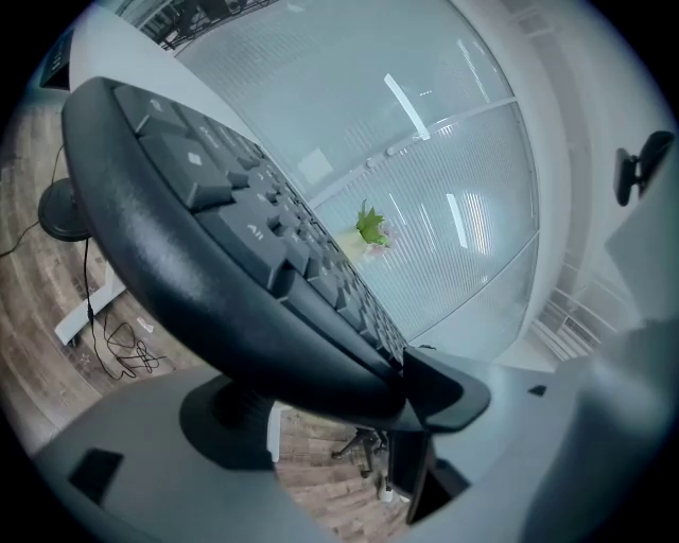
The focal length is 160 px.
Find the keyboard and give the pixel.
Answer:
[213, 243]

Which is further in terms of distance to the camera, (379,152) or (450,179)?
(450,179)

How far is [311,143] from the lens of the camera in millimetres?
489

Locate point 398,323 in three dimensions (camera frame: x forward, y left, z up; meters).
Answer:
(0.954, -0.366, -0.320)

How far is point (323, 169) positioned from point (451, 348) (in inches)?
67.92

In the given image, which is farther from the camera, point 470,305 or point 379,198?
point 470,305

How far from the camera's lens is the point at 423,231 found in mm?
716

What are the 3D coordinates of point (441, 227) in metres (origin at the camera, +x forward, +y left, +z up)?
(0.720, -0.514, 0.231)

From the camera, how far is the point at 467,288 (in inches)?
37.27

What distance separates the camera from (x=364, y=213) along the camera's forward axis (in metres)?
0.42

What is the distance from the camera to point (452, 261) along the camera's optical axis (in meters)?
0.82

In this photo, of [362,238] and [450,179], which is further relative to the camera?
[450,179]

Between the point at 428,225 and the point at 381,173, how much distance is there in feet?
1.10

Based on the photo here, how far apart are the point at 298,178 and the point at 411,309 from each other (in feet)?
2.97

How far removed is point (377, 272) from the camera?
0.77 m

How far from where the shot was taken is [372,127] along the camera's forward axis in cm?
48.6

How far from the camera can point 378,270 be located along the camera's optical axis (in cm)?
76.7

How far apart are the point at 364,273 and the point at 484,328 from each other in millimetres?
1547
